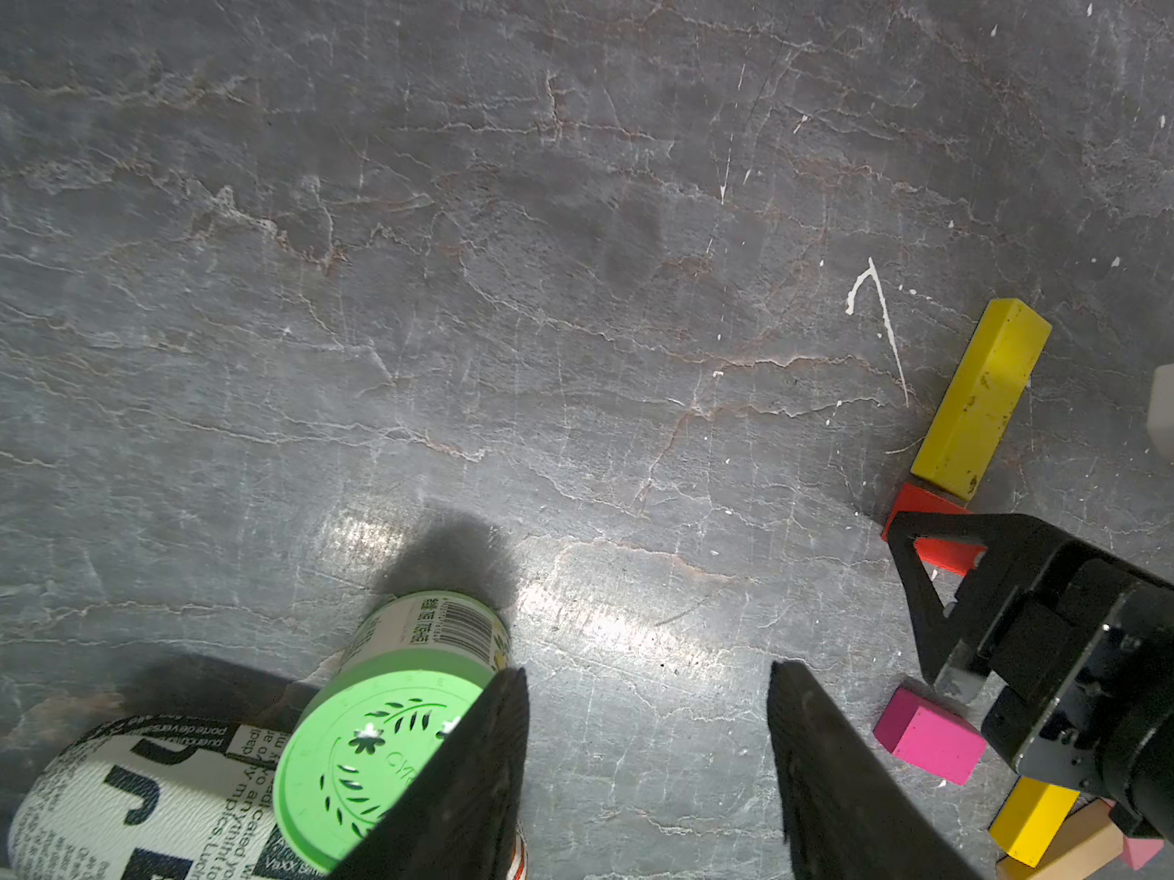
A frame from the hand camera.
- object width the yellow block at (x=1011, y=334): 3.2 cm
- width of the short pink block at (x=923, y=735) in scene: 3.2 cm
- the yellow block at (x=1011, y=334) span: 8.9 cm
